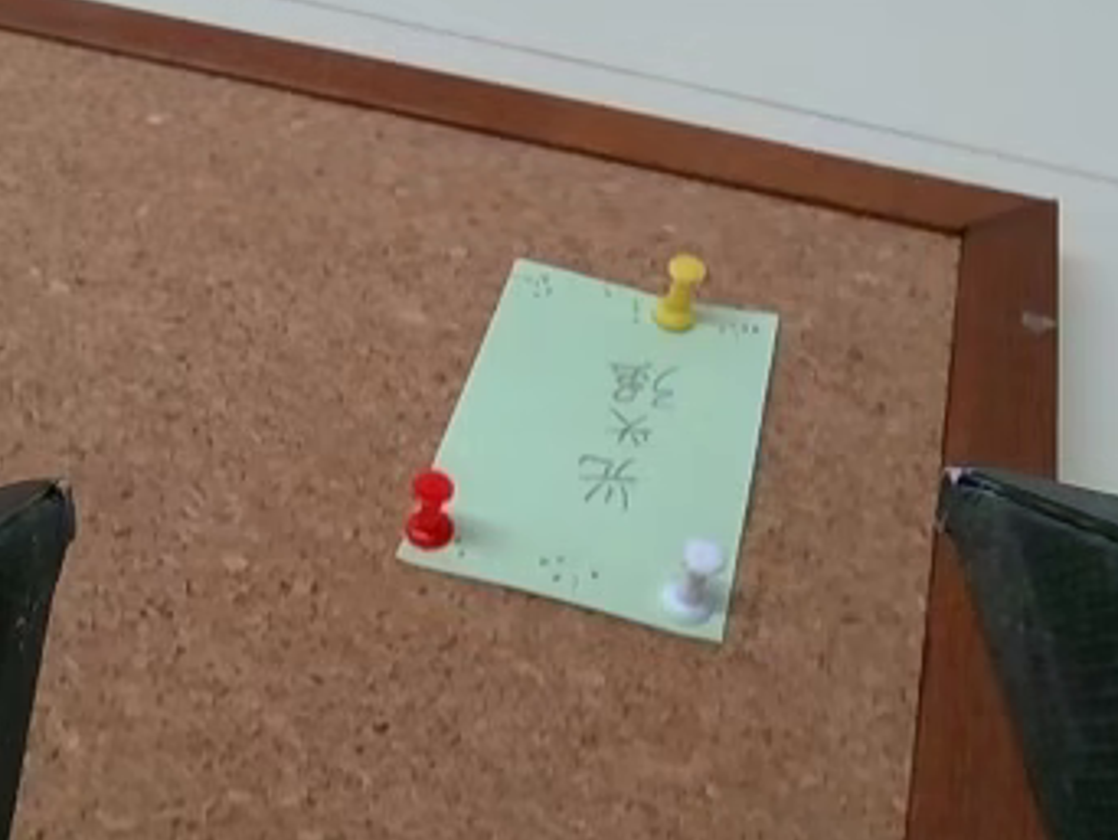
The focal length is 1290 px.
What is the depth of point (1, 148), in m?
0.274
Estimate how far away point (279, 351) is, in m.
0.231
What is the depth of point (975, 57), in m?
0.332
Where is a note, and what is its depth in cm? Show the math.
Position in the image: (609, 442)
Edges: (452, 415), (752, 479)
Size in the image = sqrt((752 - 452)**2 + (479 - 415)**2) = 307 px
Physical size ~ 5.1 cm
Depth = focal length * physical size / size in the image = 1290 * 5.1 / 307 = 21.4 cm
